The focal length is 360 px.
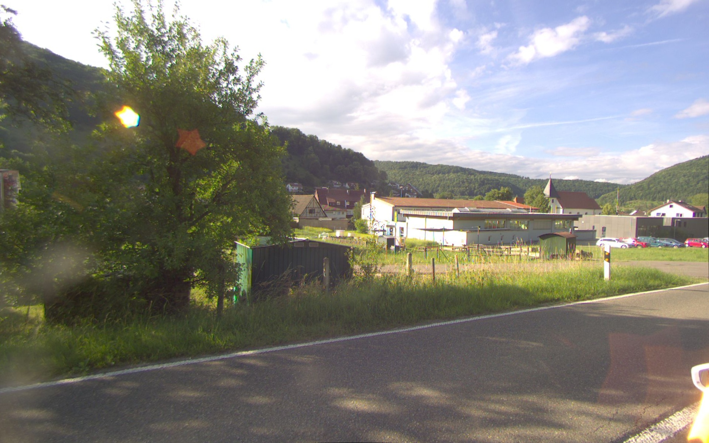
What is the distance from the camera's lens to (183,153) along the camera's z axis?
20.5ft

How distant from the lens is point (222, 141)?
629 centimetres

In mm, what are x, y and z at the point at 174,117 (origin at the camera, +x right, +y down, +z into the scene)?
(-2838, -1586, 5647)

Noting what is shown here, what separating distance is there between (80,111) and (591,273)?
11401 mm

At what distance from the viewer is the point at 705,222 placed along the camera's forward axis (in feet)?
147

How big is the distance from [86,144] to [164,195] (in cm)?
237

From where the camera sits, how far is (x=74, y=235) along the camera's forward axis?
15.7 ft

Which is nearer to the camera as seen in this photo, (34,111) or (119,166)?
(119,166)

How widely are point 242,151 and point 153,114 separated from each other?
1607 mm

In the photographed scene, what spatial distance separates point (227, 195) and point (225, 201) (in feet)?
0.72

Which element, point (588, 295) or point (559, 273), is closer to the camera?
point (588, 295)

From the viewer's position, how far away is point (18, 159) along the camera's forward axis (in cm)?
487

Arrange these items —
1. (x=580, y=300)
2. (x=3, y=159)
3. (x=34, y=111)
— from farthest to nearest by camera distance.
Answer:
(x=34, y=111) → (x=580, y=300) → (x=3, y=159)

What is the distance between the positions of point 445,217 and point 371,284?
53.1 metres

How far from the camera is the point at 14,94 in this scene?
6.56m

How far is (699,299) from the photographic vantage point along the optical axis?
7.68 metres

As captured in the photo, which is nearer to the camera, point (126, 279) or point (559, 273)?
point (126, 279)

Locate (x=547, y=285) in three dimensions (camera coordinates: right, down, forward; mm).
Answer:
(4229, 1300, 8064)

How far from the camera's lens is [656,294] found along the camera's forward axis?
818cm

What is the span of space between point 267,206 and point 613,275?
9.51 meters

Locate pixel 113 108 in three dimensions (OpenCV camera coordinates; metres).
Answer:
(-3.91, -1.78, 5.83)

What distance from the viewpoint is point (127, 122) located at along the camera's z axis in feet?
18.4

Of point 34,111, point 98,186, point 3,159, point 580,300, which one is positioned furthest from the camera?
point 34,111
